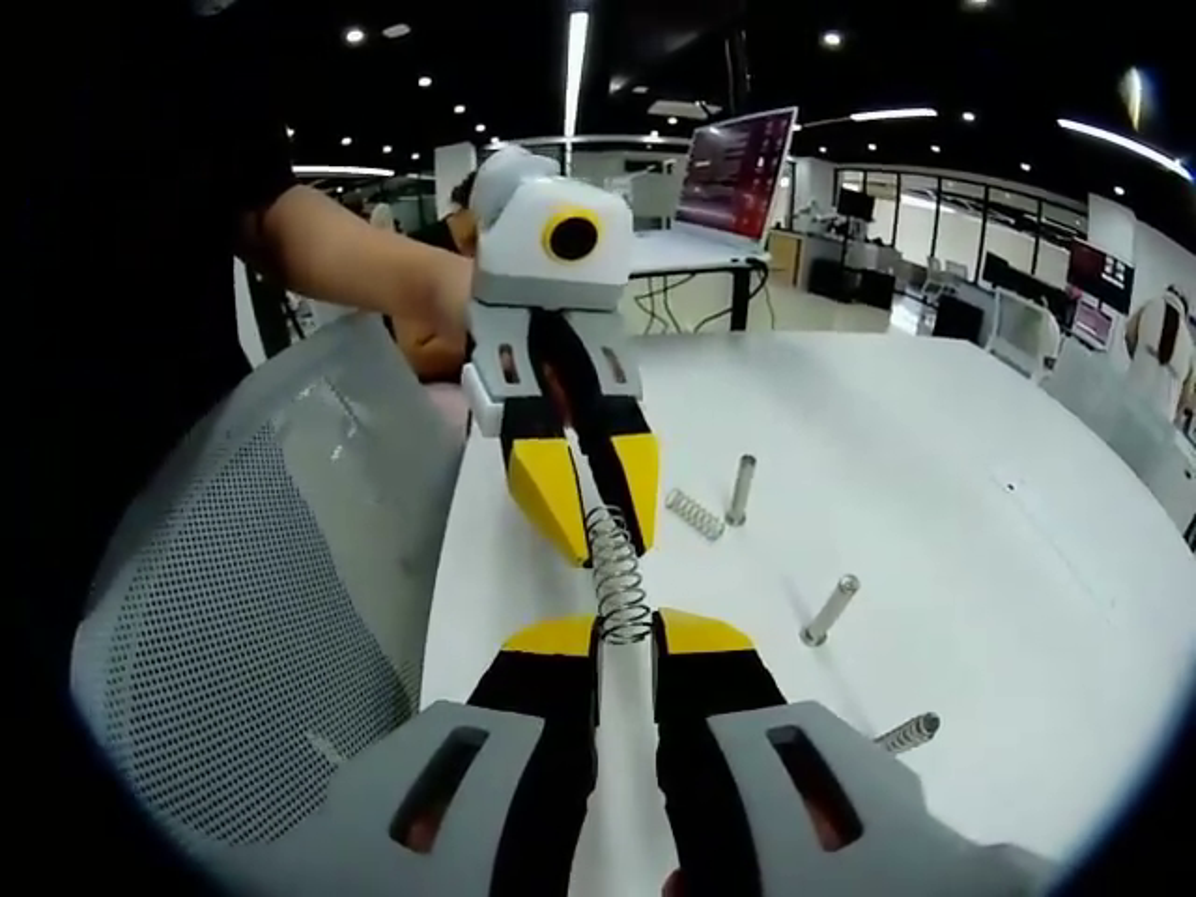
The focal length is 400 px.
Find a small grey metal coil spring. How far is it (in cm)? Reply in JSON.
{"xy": [625, 615], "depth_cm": 11.9}
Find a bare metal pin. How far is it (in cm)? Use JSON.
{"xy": [815, 634], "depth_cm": 19.5}
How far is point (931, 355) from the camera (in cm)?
65.1
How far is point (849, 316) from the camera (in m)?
3.603
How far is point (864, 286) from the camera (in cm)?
394.4
